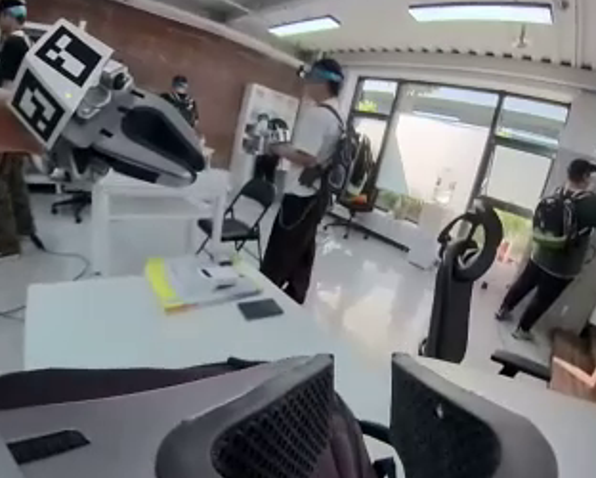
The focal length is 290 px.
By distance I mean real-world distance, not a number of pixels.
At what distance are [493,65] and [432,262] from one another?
269.7 centimetres

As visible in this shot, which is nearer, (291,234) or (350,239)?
(291,234)

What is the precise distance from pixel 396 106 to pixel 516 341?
12.316 ft

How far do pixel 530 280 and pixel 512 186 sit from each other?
1586mm

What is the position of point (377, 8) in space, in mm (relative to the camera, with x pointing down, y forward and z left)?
(-2630, 2632, -792)

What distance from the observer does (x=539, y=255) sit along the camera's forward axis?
1.886m

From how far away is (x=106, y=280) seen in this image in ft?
2.228

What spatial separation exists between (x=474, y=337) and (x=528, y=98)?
10.092 ft

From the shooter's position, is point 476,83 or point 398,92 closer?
point 476,83

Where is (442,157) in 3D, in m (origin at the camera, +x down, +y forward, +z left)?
(-1.165, 3.669, -2.033)

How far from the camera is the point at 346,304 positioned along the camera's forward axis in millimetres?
2480

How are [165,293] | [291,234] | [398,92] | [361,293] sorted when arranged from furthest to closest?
[398,92], [361,293], [291,234], [165,293]

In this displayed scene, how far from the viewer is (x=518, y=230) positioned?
116.17 inches

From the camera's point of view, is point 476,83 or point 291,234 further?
point 476,83

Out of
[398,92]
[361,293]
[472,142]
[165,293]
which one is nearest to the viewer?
[165,293]

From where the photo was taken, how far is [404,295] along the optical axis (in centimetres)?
281.2

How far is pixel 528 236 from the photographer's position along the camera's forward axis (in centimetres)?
285.2

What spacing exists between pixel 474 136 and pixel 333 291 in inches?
112.54

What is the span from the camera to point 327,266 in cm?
312.8

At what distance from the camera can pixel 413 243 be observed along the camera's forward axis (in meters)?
3.643

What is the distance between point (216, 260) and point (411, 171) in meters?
3.911

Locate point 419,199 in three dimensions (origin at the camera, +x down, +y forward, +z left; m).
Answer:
(-0.577, 3.986, -1.785)

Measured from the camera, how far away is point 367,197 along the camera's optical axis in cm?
429.2
